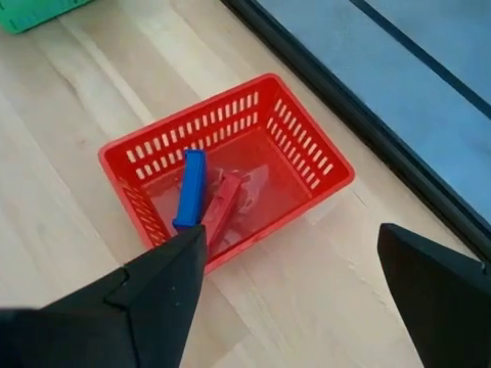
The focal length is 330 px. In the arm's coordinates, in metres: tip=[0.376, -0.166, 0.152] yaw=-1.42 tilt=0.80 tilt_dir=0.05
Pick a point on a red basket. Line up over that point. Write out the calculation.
Red basket: pixel (272, 182)
Spot straight below the gripper: (255, 295)
Gap right in the image ≈ 0.012 m
Gap up in the image ≈ 0.095 m
Image right, in the arm's axes = (cos(yaw), sin(yaw)) = (cos(-1.42), sin(-1.42)) = (0.150, -0.989)
Image up, in the arm's axes = (-sin(yaw), cos(yaw)) = (0.989, 0.150)
Move = gap right × image right + gap up × image up = 0.012 × (0.150, -0.989) + 0.095 × (0.989, 0.150) = (0.096, 0.002) m
Goal = tip + move = (0.376, -0.166) + (0.096, 0.002) = (0.472, -0.164) m
Length of the move = √(0.096² + 0.002²) = 0.096 m
Lined up already (within 0.02 m)? 0.096 ≥ 0.02, so no
